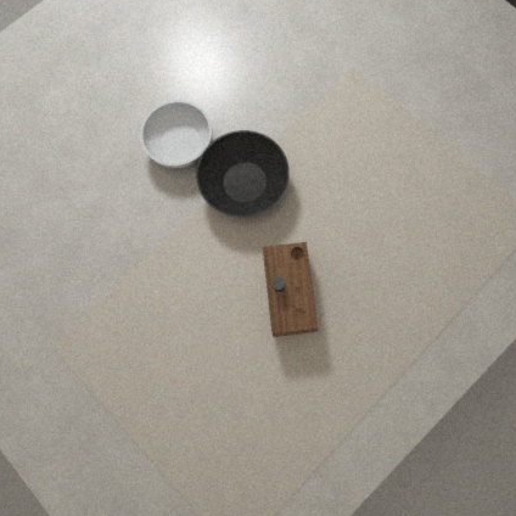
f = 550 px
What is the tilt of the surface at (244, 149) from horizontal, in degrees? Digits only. 45
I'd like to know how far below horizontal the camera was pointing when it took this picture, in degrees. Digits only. 76
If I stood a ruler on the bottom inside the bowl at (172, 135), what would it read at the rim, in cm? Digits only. 3.5
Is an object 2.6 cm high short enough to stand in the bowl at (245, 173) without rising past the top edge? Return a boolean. true
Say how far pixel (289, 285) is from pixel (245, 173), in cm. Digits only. 21.2
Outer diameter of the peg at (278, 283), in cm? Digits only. 1.8
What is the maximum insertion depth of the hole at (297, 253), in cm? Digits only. 1.3
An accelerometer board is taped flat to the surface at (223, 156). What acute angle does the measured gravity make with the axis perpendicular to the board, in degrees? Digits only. 46
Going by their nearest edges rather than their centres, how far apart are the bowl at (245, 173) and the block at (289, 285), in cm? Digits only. 5.3
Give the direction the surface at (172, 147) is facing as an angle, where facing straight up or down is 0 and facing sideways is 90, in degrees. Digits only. 0
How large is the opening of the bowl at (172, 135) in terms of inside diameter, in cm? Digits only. 10.7
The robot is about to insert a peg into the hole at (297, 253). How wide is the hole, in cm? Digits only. 2.0
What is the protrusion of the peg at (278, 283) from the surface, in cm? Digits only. 2.1
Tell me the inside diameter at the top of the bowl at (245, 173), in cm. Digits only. 14.0
